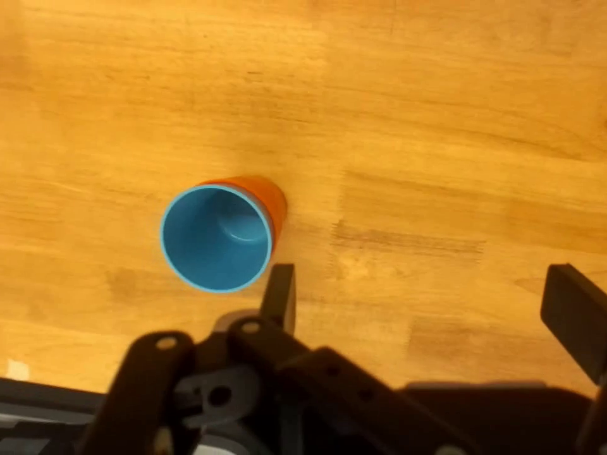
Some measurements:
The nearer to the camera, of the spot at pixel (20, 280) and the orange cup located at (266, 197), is the orange cup located at (266, 197).
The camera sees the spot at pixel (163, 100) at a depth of 41.0 centimetres.
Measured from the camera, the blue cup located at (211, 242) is 39.1 centimetres away.
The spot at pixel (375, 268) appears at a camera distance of 41.6 centimetres.
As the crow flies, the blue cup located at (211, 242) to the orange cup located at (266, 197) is 6.7 centimetres.
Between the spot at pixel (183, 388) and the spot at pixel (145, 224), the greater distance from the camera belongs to the spot at pixel (145, 224).
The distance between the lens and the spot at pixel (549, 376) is 41.5 centimetres.
